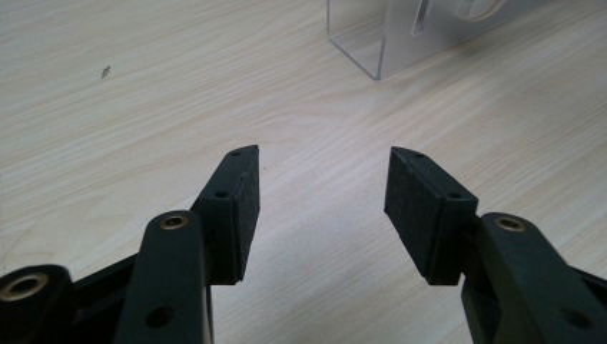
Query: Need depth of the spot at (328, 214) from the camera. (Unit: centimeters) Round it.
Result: Maybe 17 cm.
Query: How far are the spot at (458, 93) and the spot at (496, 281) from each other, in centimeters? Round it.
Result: Estimated: 18 cm.
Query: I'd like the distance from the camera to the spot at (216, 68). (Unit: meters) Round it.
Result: That's 0.24 m.
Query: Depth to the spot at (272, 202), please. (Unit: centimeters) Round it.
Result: 17 cm.
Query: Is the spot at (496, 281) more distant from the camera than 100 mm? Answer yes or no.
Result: no
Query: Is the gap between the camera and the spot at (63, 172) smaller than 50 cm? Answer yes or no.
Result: yes
